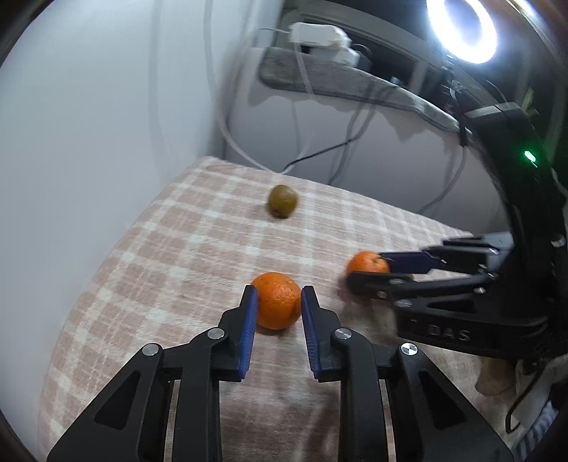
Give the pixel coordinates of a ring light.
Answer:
[461,28]

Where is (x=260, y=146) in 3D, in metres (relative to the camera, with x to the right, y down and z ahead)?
(-0.040, -0.187, 0.427)

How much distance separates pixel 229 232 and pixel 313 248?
0.080m

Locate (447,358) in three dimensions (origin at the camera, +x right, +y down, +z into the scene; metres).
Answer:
(0.152, 0.110, 0.129)

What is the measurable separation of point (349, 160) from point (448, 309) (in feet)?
1.339

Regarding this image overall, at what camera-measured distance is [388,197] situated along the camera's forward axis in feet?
1.522

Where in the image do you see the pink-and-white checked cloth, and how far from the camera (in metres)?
(159, 256), 0.159 metres

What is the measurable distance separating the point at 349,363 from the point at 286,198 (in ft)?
0.582

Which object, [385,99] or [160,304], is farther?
[385,99]

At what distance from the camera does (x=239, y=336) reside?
78mm

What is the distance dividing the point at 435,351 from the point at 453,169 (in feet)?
1.501

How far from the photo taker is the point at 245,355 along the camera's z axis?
0.239 feet

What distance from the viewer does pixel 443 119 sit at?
31.2 cm

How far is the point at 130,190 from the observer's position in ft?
0.543

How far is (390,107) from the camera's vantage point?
333mm

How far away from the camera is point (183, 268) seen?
0.513 feet

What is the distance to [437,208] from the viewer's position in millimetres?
460

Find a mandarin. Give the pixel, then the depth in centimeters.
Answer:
(277, 300), 12.3 centimeters

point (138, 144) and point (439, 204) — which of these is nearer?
point (138, 144)

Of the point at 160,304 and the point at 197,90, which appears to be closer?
the point at 160,304
